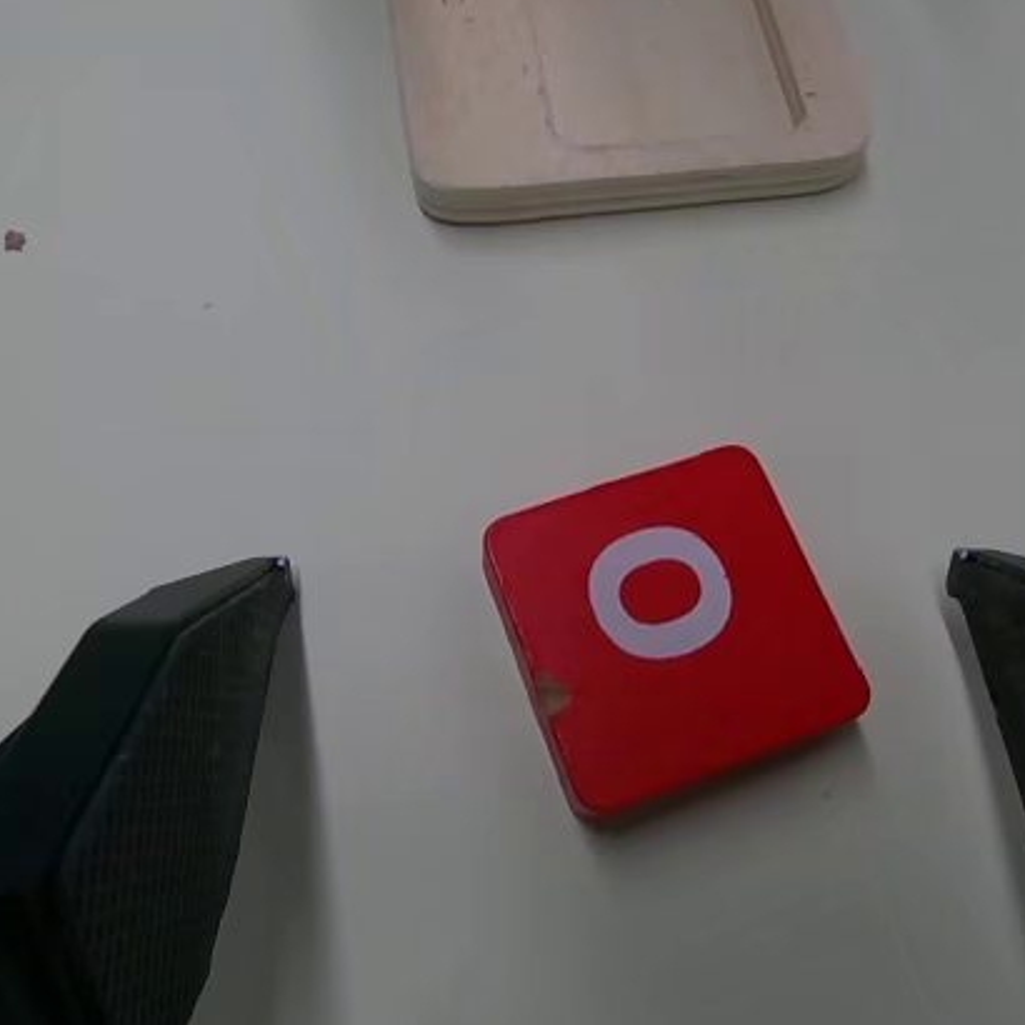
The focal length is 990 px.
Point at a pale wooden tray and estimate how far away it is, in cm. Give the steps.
Pixel: (608, 51)
Endpoints: (397, 63), (835, 21)
Size in the image = sqrt((835 - 397)**2 + (63 - 21)**2) = 440 px
Real size ~ 6.5 cm
Depth = focal length * real size / size in the image = 990 * 6.5 / 440 = 14.6 cm
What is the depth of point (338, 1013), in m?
0.09
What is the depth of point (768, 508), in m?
0.10
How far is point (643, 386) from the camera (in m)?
0.12
